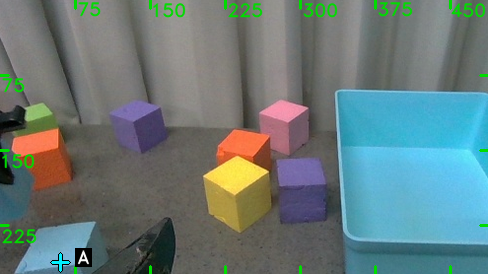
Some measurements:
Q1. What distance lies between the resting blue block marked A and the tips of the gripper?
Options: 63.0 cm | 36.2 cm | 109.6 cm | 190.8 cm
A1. 36.2 cm

